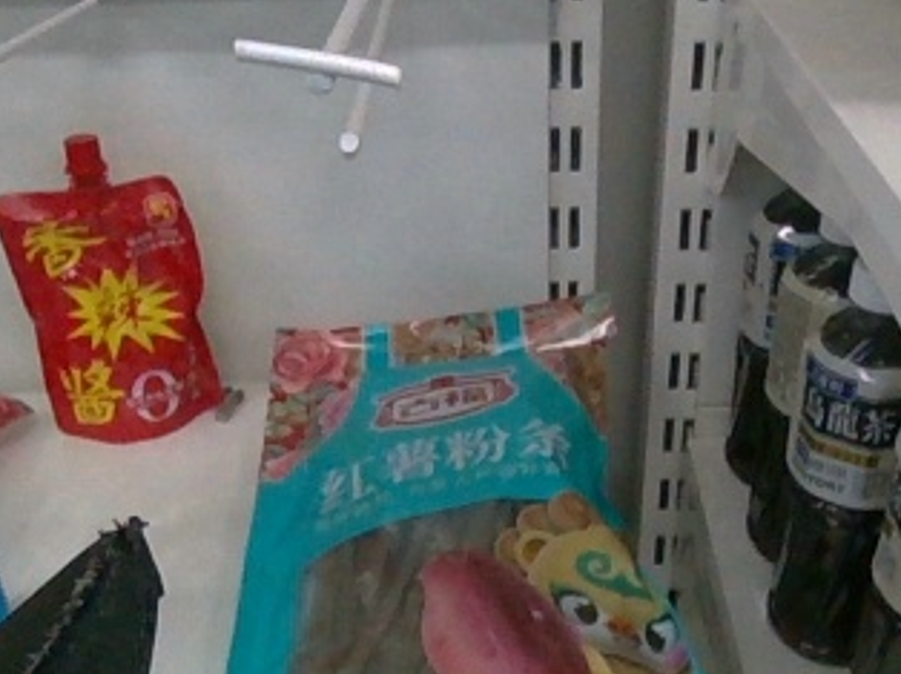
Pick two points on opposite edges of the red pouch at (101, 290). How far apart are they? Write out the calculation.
Physical size ≈ 9.3 cm
Opposite edges: (30, 312), (200, 260)
Size in the image = √((200 - 30)² + (312 - 260)²) = 178 px
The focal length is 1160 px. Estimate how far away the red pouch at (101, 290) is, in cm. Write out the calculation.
Distance from the camera = focal length · physical size / size in the image = 1160 · 9.3 / 178 = 60.6 cm
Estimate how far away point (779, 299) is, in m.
0.582
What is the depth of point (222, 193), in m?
0.645
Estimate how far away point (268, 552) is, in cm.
53.8
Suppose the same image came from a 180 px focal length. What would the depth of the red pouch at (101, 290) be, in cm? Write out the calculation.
Distance from the camera = focal length · physical size / size in the image = 180 · 9.3 / 178 = 9.4 cm
